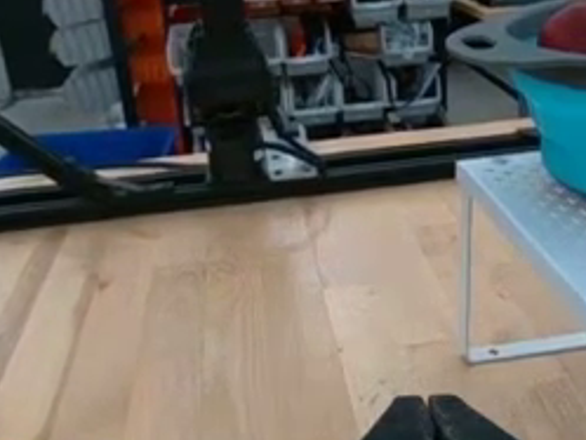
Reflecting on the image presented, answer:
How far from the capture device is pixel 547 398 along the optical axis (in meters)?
0.454

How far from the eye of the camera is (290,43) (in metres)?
2.464

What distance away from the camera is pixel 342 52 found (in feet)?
8.181

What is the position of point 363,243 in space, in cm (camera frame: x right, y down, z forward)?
(6.4, 2.2, 68.8)

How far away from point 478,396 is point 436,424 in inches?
15.55

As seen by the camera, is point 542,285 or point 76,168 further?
point 76,168

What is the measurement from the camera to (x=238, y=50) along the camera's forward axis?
73.5cm

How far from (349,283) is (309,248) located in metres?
0.082

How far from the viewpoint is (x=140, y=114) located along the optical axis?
295.5 cm

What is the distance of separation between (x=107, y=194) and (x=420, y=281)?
35.8 centimetres

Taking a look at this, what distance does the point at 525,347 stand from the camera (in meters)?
0.504

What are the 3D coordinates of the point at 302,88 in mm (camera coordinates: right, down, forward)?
(35, -417, 2512)

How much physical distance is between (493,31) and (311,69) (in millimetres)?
2096

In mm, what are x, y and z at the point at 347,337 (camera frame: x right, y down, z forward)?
(39, 85, 545)

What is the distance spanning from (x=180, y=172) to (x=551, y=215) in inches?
21.52

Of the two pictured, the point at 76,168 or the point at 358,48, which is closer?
the point at 76,168

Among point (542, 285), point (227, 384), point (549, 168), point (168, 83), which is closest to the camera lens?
point (549, 168)

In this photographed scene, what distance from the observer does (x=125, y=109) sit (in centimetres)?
294.4

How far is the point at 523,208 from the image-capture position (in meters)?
0.381

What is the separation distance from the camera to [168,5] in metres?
2.681

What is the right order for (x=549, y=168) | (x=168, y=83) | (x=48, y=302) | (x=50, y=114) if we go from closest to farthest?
(x=549, y=168)
(x=48, y=302)
(x=168, y=83)
(x=50, y=114)

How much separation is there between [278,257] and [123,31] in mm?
2325

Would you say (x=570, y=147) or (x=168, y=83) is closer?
(x=570, y=147)
